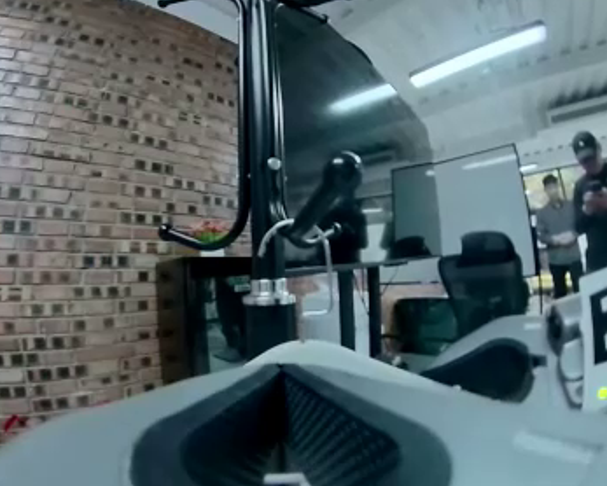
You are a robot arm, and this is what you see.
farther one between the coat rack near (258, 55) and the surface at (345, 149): The surface at (345, 149).
